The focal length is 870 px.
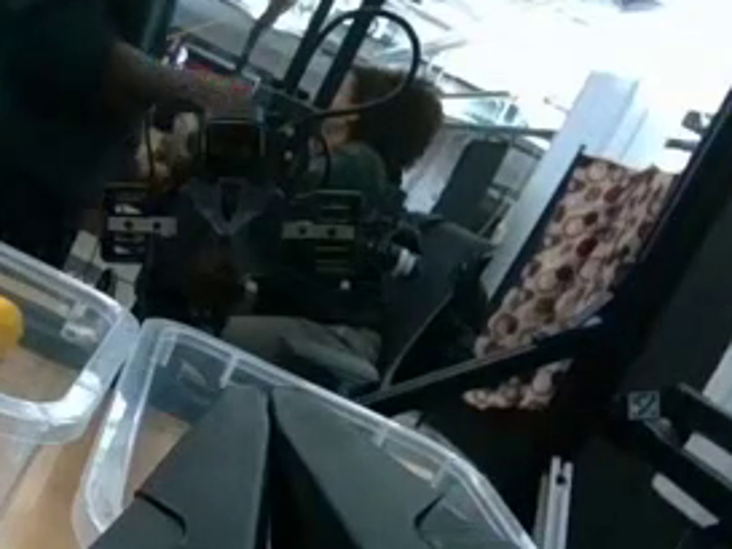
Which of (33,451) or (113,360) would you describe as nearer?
(33,451)

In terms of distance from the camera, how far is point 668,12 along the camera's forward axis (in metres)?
4.896

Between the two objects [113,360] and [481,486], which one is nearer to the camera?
[113,360]

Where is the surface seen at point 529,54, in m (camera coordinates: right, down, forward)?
(0.894, -1.248, 5.208)

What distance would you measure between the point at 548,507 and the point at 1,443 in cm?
63.1

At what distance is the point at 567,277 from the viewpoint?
437.4 centimetres

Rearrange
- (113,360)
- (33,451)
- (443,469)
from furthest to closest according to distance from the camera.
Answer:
(443,469) → (113,360) → (33,451)

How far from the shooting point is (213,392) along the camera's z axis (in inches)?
17.33

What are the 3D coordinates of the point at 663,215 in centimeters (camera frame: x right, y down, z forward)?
(24.8, -5.0, 80.6)

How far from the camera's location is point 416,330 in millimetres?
1940

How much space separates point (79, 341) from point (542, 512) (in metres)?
0.522

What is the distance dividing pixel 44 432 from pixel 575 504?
0.705m

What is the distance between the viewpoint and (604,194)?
4361mm

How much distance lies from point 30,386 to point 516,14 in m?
5.109

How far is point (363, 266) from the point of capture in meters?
0.625

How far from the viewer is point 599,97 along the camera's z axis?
15.850 ft

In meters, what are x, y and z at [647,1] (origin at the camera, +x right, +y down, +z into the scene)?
(1.448, -1.446, 4.962)

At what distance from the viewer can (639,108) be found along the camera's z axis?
482.1cm

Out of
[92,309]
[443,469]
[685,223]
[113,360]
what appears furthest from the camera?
[685,223]

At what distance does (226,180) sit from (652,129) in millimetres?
4653

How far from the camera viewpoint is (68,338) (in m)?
0.410

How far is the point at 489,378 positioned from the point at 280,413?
714mm

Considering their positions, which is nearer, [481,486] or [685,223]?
[481,486]
